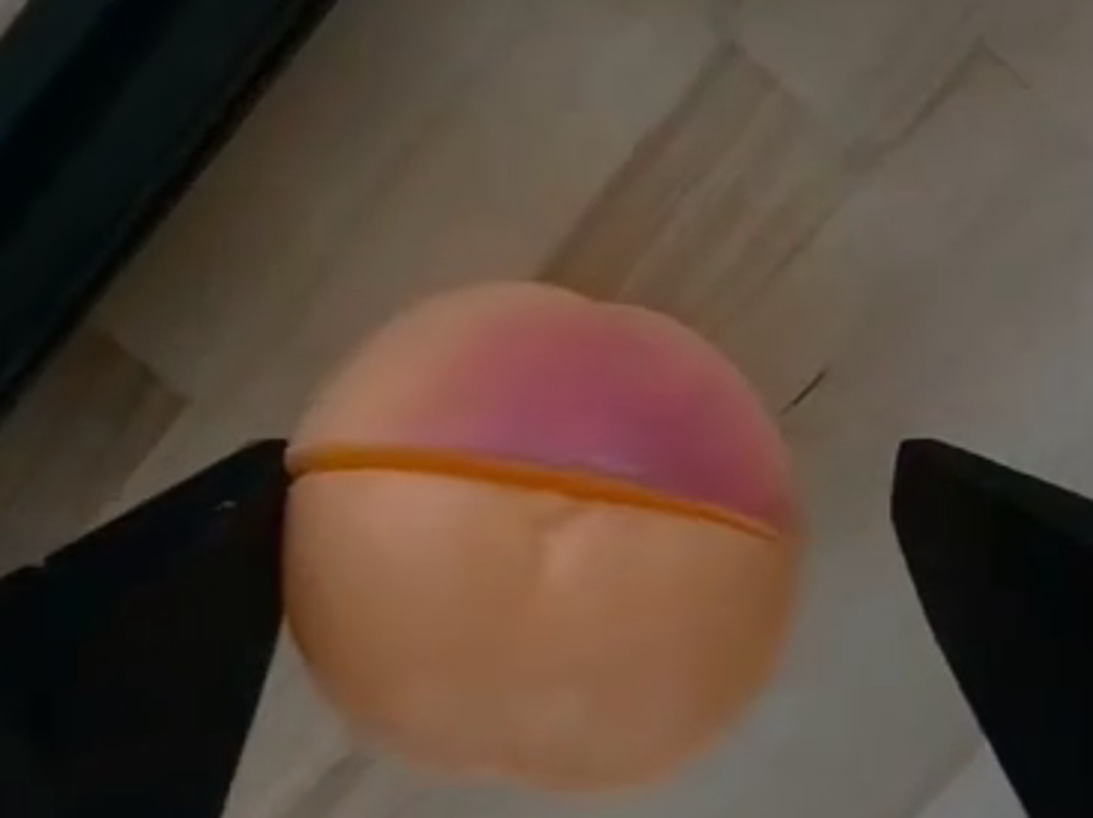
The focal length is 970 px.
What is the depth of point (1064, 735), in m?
0.080
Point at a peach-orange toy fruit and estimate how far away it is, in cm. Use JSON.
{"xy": [545, 553], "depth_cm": 8.3}
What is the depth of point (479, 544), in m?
0.083
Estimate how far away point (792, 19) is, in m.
0.115
